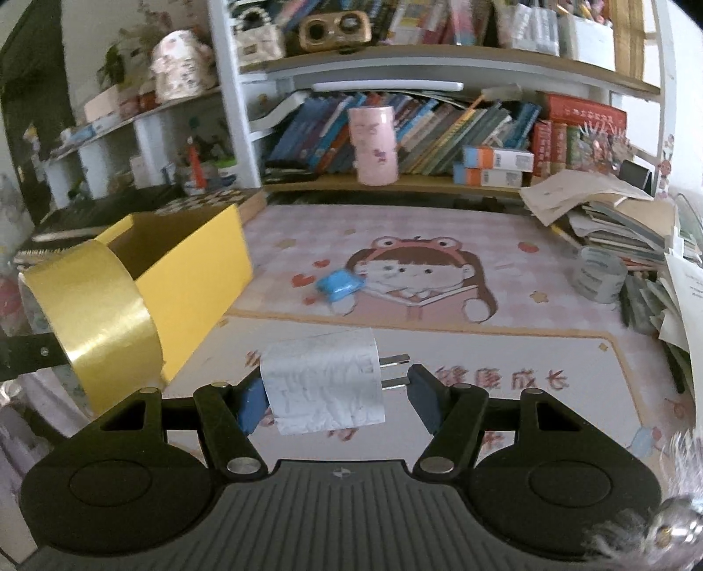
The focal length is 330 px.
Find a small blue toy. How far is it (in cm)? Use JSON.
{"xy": [340, 284], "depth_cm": 40.1}
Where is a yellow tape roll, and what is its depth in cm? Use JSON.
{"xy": [91, 302], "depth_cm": 12.3}
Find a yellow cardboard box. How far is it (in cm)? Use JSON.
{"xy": [186, 260], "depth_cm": 33.2}
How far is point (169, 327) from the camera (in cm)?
31.3
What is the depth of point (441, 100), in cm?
57.7
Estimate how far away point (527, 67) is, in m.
0.49
